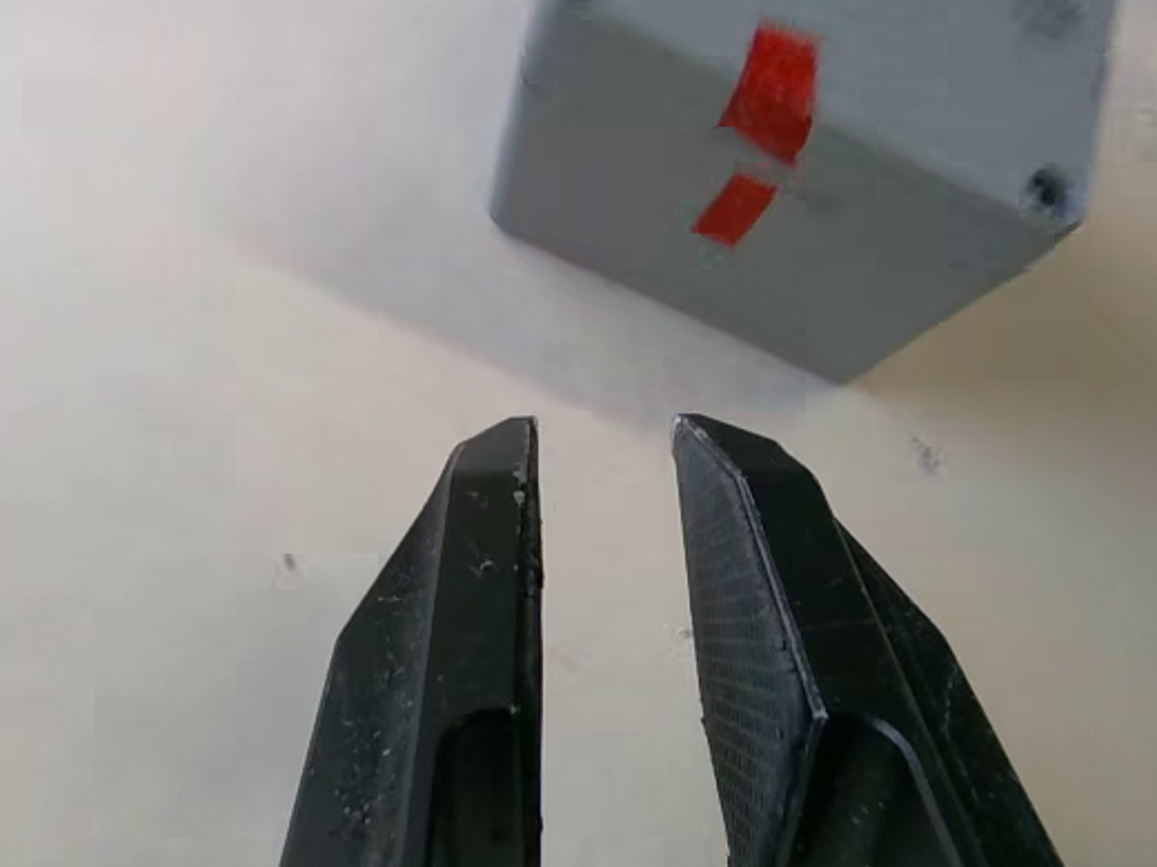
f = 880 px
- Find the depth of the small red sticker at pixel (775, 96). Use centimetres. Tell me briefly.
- Close to 11.0 centimeters.
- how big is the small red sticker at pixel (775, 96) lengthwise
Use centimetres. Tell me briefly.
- Best guess, 1.5 centimeters.
